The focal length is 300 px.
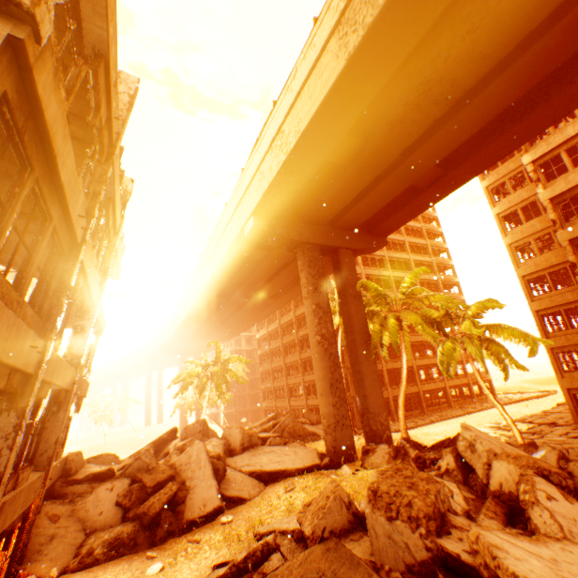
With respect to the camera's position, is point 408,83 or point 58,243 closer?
point 58,243

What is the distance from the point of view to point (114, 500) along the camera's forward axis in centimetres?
1093

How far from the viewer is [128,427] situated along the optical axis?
7226 cm

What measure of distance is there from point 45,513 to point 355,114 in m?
19.0

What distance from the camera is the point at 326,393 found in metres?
17.4

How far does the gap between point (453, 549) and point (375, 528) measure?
1212mm

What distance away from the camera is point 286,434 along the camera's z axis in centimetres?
2362

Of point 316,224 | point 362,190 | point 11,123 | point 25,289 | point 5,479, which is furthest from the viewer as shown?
point 316,224

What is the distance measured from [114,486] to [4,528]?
573 centimetres

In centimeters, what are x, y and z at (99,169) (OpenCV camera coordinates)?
(-498, -316, 795)

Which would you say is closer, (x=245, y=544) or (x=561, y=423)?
(x=245, y=544)

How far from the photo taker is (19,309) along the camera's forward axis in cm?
496

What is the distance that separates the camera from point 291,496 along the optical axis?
11641mm

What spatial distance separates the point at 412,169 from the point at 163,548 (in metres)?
20.0

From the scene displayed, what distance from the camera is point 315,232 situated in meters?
21.0

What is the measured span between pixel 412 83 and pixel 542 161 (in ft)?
45.9

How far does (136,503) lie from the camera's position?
10.8 meters

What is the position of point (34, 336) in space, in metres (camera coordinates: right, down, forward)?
(-4.68, 0.87, 5.53)

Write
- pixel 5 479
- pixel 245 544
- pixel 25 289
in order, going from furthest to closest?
pixel 245 544 → pixel 5 479 → pixel 25 289

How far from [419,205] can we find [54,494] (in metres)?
24.3

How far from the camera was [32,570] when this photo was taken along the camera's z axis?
8261mm

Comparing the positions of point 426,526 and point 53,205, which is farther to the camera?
point 53,205

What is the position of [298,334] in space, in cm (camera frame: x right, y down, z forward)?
(140, 638, 4221)
